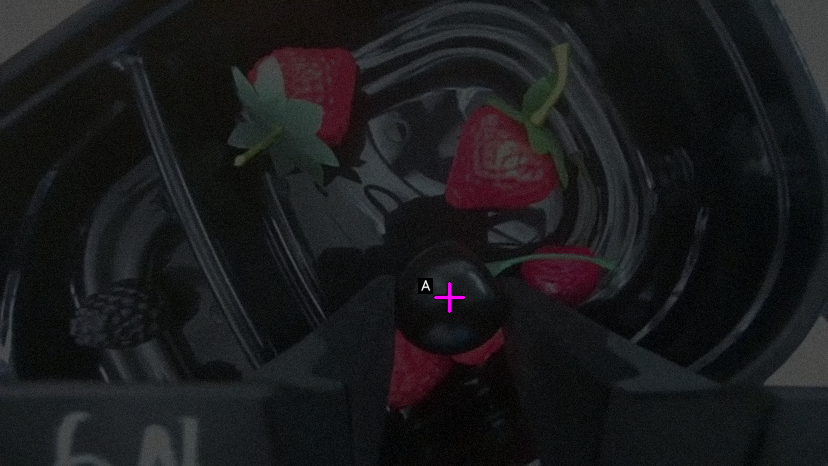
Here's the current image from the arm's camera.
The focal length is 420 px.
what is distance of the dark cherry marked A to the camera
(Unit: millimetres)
94 millimetres

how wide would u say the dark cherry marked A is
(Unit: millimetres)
25 millimetres

